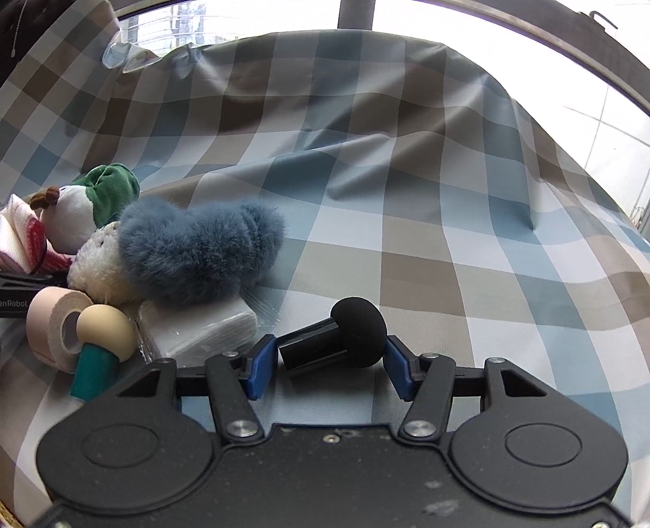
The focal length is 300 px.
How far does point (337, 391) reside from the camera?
0.146 meters

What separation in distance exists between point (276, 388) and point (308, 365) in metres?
0.023

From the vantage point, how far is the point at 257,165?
28.7 cm

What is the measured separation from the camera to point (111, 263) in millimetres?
151

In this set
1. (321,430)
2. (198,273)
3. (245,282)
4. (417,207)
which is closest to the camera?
(321,430)

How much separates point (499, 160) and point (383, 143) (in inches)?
5.98

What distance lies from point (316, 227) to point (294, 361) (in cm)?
15.0

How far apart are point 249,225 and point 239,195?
0.139 meters

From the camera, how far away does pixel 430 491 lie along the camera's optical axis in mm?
42

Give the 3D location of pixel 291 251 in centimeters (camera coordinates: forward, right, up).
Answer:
(23.4, -3.1, 1.3)

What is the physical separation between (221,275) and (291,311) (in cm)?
5.7

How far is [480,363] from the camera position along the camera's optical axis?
16.3 centimetres

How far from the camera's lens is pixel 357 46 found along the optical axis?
0.341 metres

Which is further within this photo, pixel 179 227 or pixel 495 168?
pixel 495 168

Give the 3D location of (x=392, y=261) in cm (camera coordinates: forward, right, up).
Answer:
(23.5, 4.7, 0.5)

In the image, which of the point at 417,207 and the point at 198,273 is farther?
the point at 417,207

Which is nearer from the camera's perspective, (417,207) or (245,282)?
(245,282)

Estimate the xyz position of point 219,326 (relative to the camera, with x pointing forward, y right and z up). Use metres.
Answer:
(0.143, -0.056, -0.029)

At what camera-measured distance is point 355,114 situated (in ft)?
1.103

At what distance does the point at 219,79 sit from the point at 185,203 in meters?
0.235

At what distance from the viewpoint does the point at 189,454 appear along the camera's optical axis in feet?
0.159

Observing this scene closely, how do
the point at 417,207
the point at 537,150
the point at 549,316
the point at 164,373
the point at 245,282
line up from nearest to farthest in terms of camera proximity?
the point at 164,373
the point at 245,282
the point at 549,316
the point at 417,207
the point at 537,150

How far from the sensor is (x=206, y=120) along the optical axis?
36.9cm
